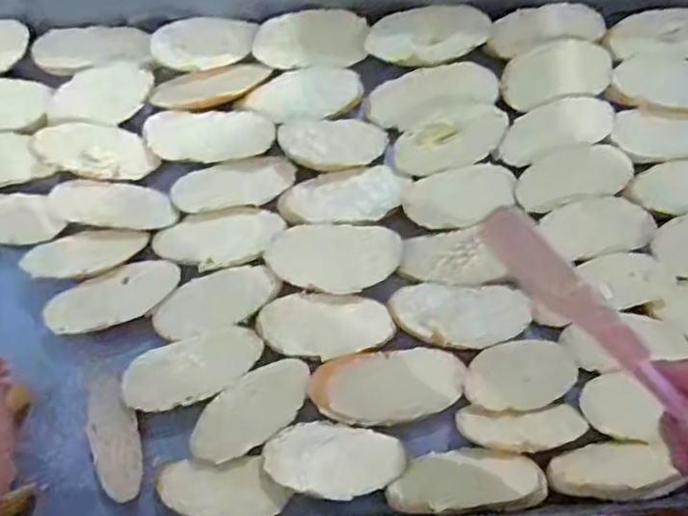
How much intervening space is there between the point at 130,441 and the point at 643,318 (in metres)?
0.335

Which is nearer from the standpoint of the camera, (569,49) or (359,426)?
(359,426)

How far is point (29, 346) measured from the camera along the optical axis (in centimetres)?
38.8

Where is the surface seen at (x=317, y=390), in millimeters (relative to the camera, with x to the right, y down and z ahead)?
(-17, 82, 366)

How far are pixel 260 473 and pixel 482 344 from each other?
162 millimetres

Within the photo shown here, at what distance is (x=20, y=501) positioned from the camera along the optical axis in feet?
1.148

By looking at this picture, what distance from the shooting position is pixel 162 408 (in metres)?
0.362

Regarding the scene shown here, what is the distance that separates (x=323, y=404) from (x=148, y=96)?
243 millimetres

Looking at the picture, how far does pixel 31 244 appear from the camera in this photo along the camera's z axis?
0.399 meters

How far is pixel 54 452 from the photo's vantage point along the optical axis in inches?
14.50

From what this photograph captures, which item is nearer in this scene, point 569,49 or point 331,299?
point 331,299

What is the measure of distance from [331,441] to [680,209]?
28.8cm

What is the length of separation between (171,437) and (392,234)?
19.0 centimetres

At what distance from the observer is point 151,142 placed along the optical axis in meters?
0.415

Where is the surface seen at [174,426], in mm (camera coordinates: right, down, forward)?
(-104, 103, 362)

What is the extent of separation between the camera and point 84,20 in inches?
17.25

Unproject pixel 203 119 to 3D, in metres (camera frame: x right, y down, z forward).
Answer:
(-0.098, -0.096, 0.420)

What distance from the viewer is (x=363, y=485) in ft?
1.176

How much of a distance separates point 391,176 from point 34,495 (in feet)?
0.993

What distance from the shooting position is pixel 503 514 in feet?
1.102

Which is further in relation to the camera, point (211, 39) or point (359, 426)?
point (211, 39)
